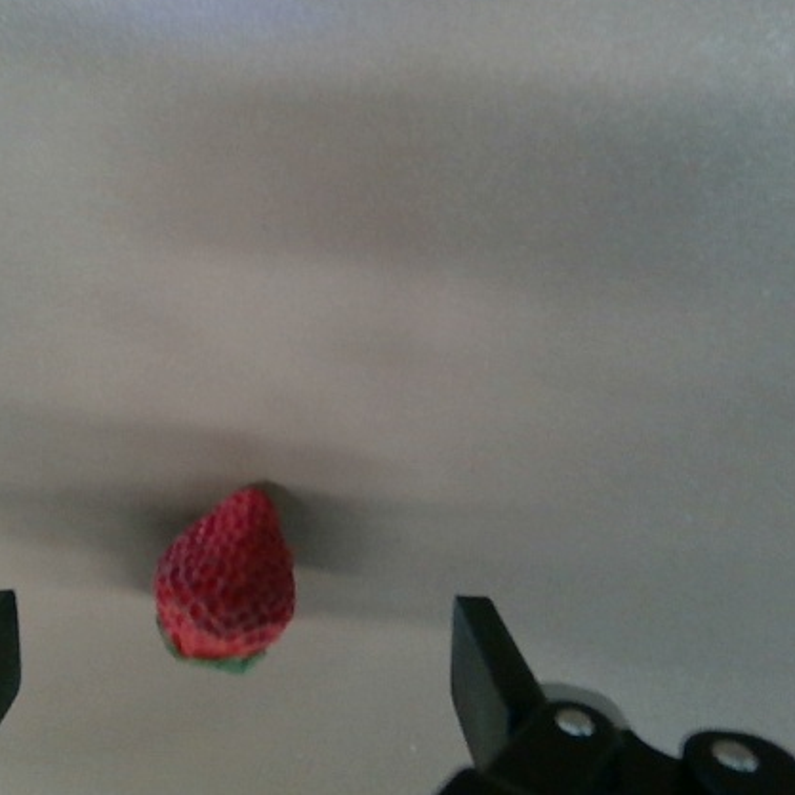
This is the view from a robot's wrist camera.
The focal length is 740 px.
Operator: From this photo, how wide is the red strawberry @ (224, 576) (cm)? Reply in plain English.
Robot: Side to side, the width of the red strawberry @ (224, 576) is about 3.2 centimeters.
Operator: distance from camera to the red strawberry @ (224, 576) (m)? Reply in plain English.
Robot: In this image, the depth of the red strawberry @ (224, 576) is roughly 0.156 meters.
